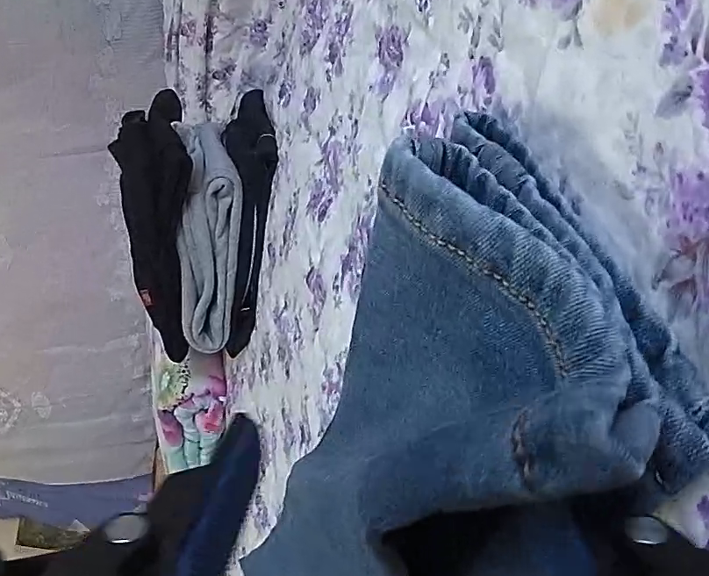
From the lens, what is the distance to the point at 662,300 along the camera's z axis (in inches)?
3.84

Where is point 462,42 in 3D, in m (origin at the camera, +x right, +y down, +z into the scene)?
(0.040, -0.092, 0.186)

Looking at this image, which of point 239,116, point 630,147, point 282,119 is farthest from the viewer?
point 239,116

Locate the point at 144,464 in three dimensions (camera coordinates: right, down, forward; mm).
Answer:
(-610, 503, 1421)

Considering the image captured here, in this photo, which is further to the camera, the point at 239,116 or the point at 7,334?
the point at 7,334

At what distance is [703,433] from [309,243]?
32.2 cm

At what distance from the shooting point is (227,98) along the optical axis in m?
0.739

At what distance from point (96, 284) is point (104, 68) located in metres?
0.464

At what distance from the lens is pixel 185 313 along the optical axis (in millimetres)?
615

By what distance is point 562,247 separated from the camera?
11.5 centimetres

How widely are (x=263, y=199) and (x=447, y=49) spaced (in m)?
0.387

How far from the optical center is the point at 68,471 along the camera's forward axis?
1338 millimetres

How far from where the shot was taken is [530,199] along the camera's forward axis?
0.429 ft

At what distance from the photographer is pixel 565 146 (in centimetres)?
12.9

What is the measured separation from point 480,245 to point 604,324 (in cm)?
3.3

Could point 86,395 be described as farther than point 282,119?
Yes

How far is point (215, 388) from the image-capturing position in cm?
74.7

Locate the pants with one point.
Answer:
(474, 355)
